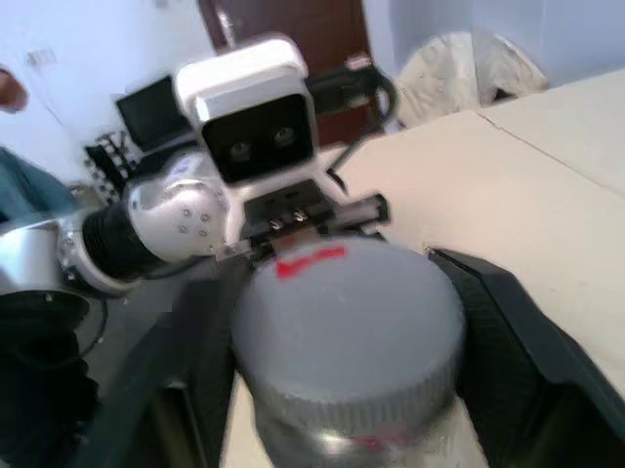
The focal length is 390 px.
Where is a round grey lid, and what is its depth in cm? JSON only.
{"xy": [348, 331], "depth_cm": 7.4}
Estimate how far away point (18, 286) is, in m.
0.244
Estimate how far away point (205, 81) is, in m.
0.132
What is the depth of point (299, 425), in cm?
6.9
